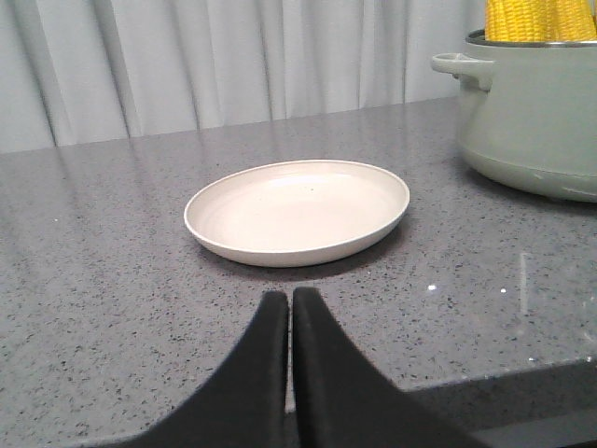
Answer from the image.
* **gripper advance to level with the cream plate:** 0.286 meters.
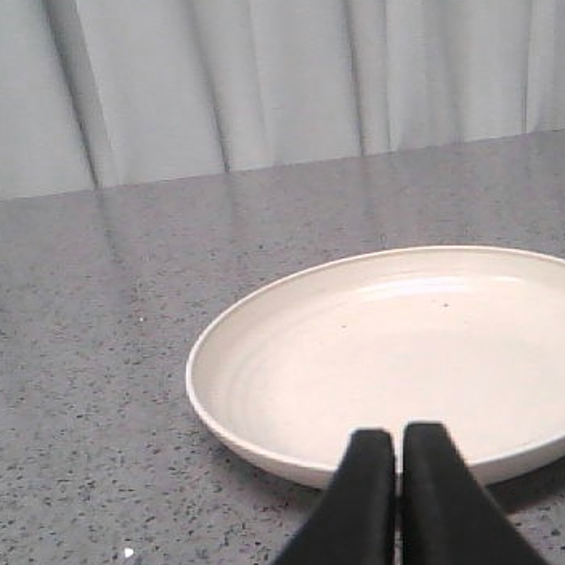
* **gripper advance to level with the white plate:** 0.227 meters.
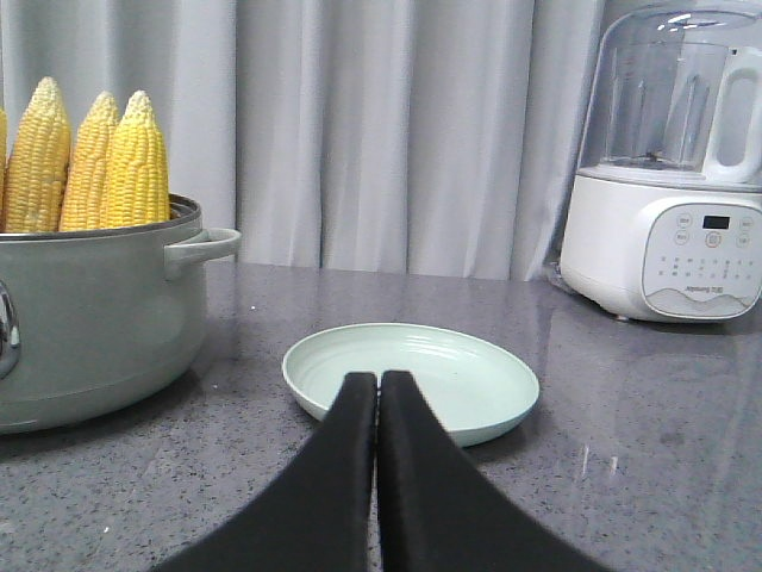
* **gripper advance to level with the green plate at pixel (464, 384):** 0.313 meters.
